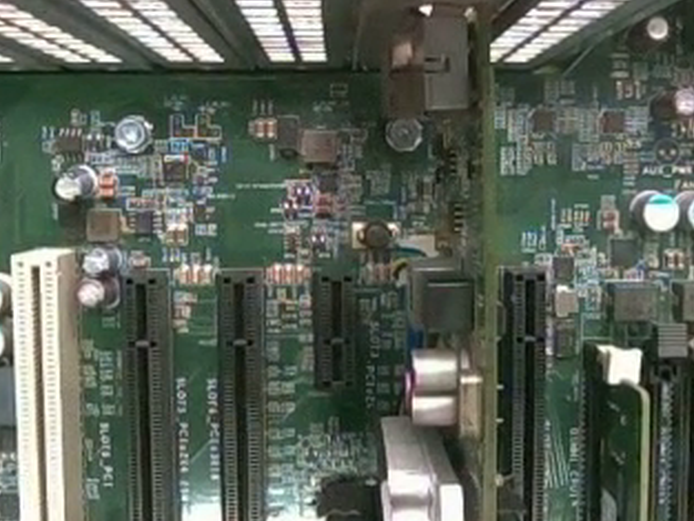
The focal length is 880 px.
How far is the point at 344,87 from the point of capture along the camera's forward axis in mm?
190

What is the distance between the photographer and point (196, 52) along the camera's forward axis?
16.1cm

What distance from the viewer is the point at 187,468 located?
19.6cm

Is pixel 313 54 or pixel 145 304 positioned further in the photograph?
pixel 145 304

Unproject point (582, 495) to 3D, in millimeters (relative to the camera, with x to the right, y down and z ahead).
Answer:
(53, 53, 197)

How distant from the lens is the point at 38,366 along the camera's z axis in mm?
184

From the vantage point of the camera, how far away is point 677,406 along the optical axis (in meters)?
0.193

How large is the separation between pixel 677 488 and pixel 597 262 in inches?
2.14

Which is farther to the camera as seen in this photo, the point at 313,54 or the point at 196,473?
the point at 196,473

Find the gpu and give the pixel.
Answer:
(455,358)

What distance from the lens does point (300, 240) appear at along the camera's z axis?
0.192 metres

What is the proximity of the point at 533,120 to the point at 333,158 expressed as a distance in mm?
45

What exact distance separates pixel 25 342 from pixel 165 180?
0.044 m

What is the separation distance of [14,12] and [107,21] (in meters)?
0.014

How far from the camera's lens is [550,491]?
0.648 ft

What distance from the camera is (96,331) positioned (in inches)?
7.57

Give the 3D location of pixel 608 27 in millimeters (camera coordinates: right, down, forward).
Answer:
(42, -38, 138)
